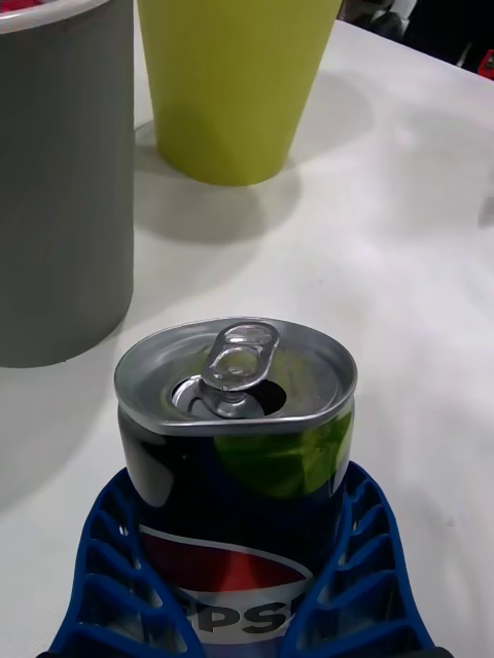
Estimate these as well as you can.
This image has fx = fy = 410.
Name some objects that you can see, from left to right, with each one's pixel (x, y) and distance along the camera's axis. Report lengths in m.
gray cup: [67, 78]; 0.160 m
yellow-green cup: [231, 81]; 0.348 m

